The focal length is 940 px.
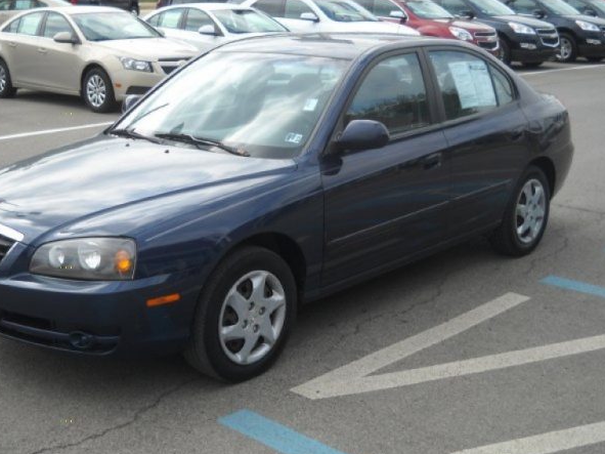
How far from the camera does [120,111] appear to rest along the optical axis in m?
14.3

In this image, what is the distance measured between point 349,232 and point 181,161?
956mm

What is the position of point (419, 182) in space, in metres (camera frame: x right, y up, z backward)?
(0.67, 0.25, -5.47)

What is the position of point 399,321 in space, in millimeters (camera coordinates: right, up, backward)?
(550, -534, -5389)

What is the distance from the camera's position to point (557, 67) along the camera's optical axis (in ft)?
77.8

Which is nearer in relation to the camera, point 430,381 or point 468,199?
point 430,381

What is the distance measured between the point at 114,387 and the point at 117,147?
4.86 feet

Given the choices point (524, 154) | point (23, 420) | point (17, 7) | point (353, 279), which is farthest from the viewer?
point (17, 7)

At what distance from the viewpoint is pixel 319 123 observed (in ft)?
16.5

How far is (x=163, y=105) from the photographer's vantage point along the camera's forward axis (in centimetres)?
573

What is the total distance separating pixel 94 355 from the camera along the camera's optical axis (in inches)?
161

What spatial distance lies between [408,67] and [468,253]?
67.1 inches

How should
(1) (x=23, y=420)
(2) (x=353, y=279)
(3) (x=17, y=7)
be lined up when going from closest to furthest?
1. (1) (x=23, y=420)
2. (2) (x=353, y=279)
3. (3) (x=17, y=7)

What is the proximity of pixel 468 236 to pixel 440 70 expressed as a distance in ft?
3.50

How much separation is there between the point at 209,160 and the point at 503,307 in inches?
79.8

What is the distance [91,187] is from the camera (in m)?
4.58

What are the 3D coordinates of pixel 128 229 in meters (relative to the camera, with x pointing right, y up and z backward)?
(-0.76, -0.01, -4.11)

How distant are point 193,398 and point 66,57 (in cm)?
1117

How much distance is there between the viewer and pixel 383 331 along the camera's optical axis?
5225 millimetres

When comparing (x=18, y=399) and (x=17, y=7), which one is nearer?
(x=18, y=399)

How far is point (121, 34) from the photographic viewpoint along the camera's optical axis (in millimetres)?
14853

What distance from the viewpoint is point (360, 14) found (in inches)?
789

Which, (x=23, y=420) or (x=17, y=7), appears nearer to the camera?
(x=23, y=420)
